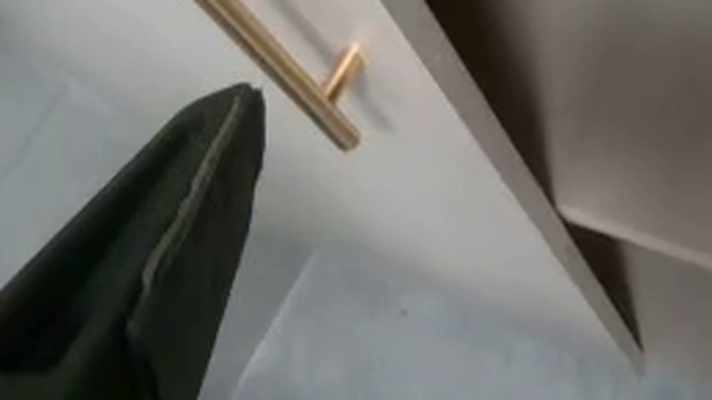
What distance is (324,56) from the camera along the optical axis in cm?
37.6

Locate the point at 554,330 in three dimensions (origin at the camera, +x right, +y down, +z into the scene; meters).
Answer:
(0.162, 0.106, 0.721)

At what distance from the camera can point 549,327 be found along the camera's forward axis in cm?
72.3

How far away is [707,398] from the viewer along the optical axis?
2.613ft

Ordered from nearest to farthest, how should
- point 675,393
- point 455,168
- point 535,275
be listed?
1. point 455,168
2. point 535,275
3. point 675,393

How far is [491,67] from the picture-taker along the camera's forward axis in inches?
21.85

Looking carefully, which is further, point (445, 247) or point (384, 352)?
point (384, 352)

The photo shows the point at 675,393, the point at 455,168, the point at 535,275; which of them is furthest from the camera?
the point at 675,393

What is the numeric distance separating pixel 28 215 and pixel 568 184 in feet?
1.481

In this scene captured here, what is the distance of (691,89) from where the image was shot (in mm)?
493

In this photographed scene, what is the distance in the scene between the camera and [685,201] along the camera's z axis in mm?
469

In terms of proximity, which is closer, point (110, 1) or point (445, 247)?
point (110, 1)

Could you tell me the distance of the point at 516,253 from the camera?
54.1 cm

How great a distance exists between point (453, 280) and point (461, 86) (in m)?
0.387

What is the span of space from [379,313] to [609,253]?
11.97 inches

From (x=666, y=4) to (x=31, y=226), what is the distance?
1.714 ft

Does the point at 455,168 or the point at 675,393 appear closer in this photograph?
the point at 455,168

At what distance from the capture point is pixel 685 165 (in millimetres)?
476

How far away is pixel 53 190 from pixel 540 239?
0.441 meters

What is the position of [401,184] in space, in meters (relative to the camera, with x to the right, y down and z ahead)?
(0.027, -0.009, 0.519)

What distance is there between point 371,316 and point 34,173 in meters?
0.380

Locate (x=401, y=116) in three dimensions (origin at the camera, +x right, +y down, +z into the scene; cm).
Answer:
(2.1, -3.7, 40.2)

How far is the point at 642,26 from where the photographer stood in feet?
1.707
